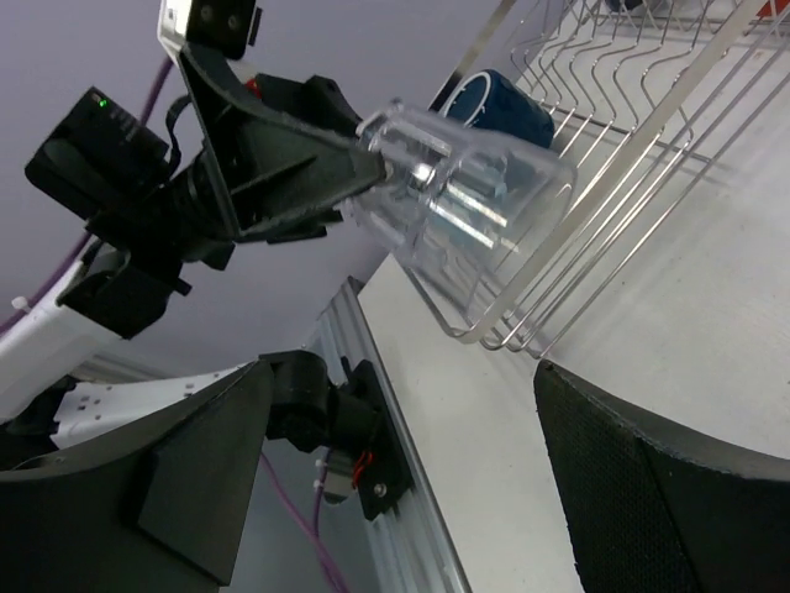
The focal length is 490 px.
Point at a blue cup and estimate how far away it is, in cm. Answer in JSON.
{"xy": [486, 104], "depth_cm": 44.8}
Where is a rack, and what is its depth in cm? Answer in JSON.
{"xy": [651, 92], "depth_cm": 44.7}
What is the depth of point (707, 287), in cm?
33.3
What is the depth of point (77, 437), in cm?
45.2
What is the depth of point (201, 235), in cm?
31.6
